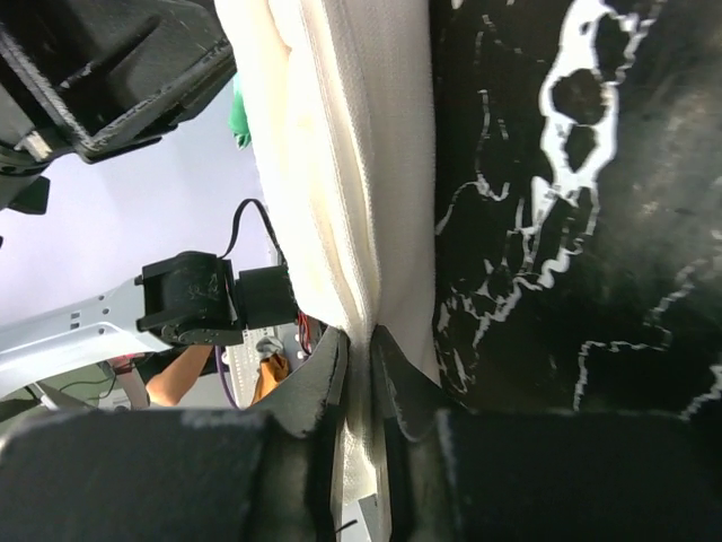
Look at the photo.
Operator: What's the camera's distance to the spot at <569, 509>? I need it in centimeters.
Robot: ~3.0 cm
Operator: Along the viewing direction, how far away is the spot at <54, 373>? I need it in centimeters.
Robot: ~41.9 cm
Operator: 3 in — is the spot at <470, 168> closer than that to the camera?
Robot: no
